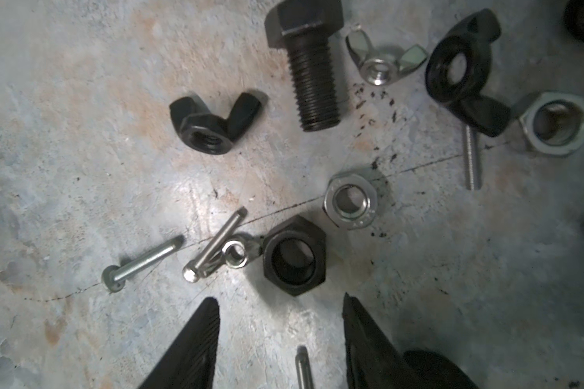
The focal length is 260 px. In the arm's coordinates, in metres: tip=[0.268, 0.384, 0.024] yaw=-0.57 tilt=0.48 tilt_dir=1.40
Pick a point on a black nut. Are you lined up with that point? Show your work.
Black nut: at (294, 262)
Spot straight below the gripper: (279, 290)
Offset right in the image ≈ 0.007 m
Offset up in the image ≈ 0.013 m
Image right, in the arm's axes = (cos(yaw), sin(yaw)) = (cos(-0.57), sin(-0.57)) = (0.842, -0.540)
Image up, in the arm's axes = (-sin(yaw), cos(yaw)) = (0.540, 0.842)
Move = offset right × image right + offset up × image up = 0.007 × (0.842, -0.540) + 0.013 × (0.540, 0.842) = (0.013, 0.007) m
New position = tip + move = (0.268, 0.384) + (0.013, 0.007) = (0.281, 0.391) m
Length of the move = √(0.013² + 0.007²) = 0.015 m
Lined up (within 0.02 m)? 0.015 < 0.02, so yes
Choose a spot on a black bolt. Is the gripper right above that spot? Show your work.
Black bolt: at (305, 18)
Spot straight below the gripper: (279, 290)
Offset right in the image ≈ 0.011 m
Offset up in the image ≈ 0.095 m
Image right, in the arm's axes = (cos(yaw), sin(yaw)) = (cos(-0.57), sin(-0.57)) = (0.842, -0.540)
Image up, in the arm's axes = (-sin(yaw), cos(yaw)) = (0.540, 0.842)
Move = offset right × image right + offset up × image up = 0.011 × (0.842, -0.540) + 0.095 × (0.540, 0.842) = (0.061, 0.074) m
New position = tip + move = (0.268, 0.384) + (0.061, 0.074) = (0.329, 0.458) m
Length of the move = √(0.061² + 0.074²) = 0.096 m
Lined up (within 0.02 m)? 0.096 ≥ 0.02, so no
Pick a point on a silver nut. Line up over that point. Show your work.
Silver nut: at (554, 119)
Spot straight below the gripper: (279, 290)
Offset right in the image ≈ 0.094 m
Offset up in the image ≈ 0.066 m
Image right, in the arm's axes = (cos(yaw), sin(yaw)) = (cos(-0.57), sin(-0.57)) = (0.842, -0.540)
Image up, in the arm's axes = (-sin(yaw), cos(yaw)) = (0.540, 0.842)
Move = offset right × image right + offset up × image up = 0.094 × (0.842, -0.540) + 0.066 × (0.540, 0.842) = (0.115, 0.005) m
New position = tip + move = (0.268, 0.384) + (0.115, 0.005) = (0.383, 0.389) m
Length of the move = √(0.115² + 0.005²) = 0.115 m
Already lined up (within 0.02 m)? 0.115 ≥ 0.02, so no
